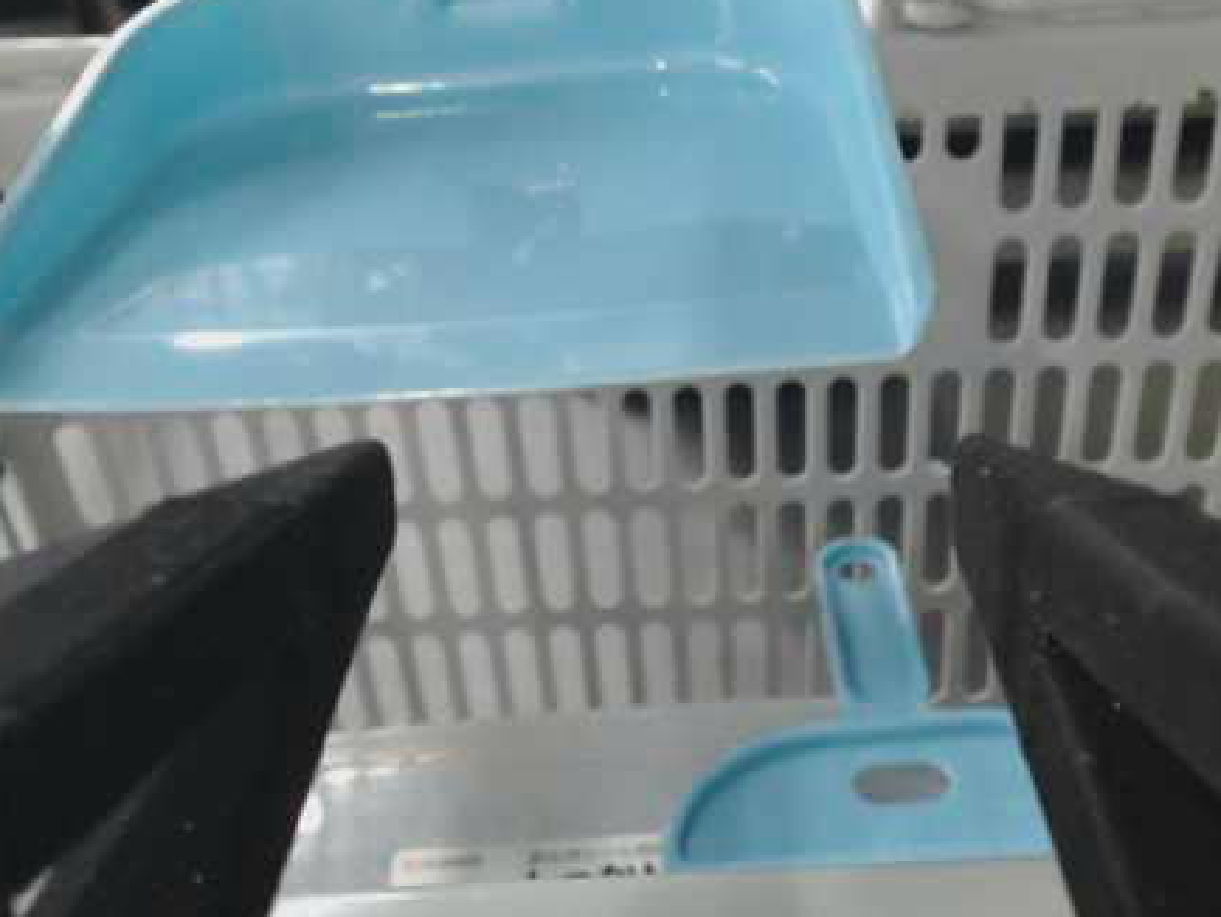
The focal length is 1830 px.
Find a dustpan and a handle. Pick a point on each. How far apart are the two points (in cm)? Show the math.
Dustpan: pixel (901, 780), depth ~ 44.5 cm
Handle: pixel (867, 628), depth ~ 50.2 cm
Difference in the image plane ~ 3.0 cm
Depth difference = 50.2 - 44.5 = 5.7 cm
Total distance = sqrt(difference in the image plane**2 + depth difference**2) = sqrt(3.0**2 + 5.7**2) = 6.4 cm
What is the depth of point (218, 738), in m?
0.13
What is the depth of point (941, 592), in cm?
54.0
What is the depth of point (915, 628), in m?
0.50
